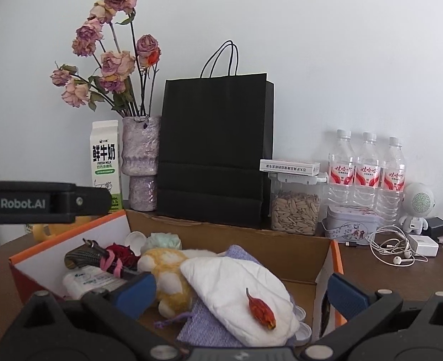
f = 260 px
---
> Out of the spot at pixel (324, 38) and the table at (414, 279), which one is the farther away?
The spot at pixel (324, 38) is deeper.
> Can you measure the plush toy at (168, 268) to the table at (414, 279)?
My estimate is 37.4cm.
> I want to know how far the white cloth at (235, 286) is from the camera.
Roughly 21.0cm.
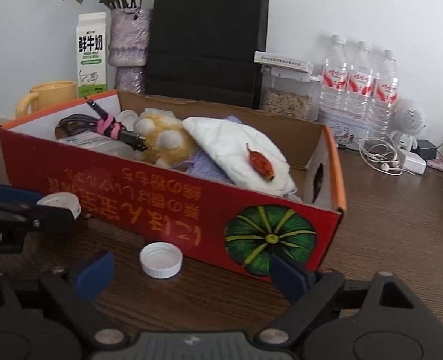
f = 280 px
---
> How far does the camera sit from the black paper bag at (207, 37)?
Depth: 53.6cm.
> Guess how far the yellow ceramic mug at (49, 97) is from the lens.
Roughly 41.4cm from the viewpoint.
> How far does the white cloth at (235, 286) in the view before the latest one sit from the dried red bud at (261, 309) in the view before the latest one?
I get 3.5cm.
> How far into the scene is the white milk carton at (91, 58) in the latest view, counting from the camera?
56.8cm.
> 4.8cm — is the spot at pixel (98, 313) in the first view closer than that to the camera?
No.
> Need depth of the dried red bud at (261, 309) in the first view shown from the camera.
The camera is 18.2cm from the dried red bud at (261, 309) in the first view shown.
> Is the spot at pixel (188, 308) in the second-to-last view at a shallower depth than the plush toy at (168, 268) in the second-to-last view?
Yes.
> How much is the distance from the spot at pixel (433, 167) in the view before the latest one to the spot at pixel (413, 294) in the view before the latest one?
Estimated: 38.6cm.
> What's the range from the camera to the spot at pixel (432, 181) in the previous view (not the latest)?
Maybe 50.0cm.
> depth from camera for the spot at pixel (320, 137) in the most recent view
Somewhere near 34.0cm.
